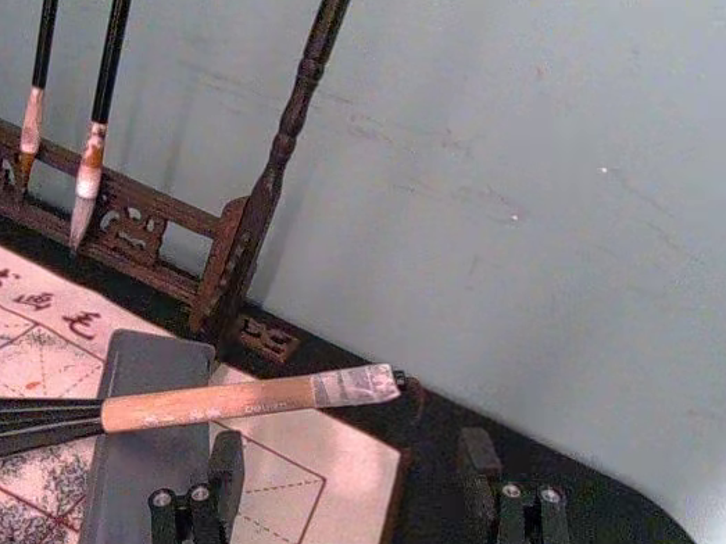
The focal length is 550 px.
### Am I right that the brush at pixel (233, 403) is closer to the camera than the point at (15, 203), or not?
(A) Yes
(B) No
(A)

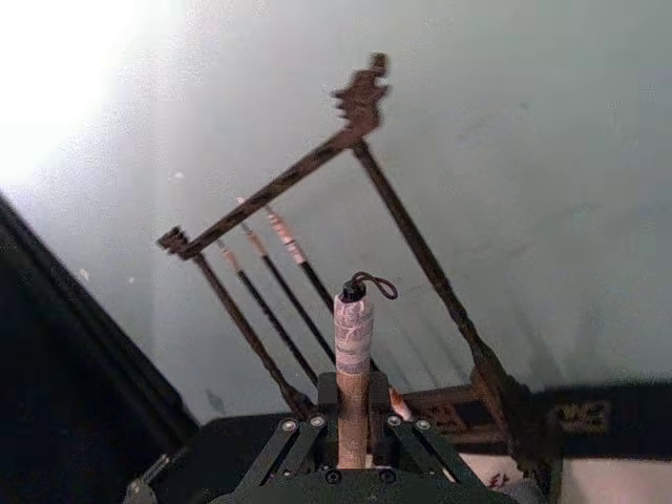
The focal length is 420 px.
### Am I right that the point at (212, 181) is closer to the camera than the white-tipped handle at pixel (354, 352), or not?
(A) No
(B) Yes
(A)

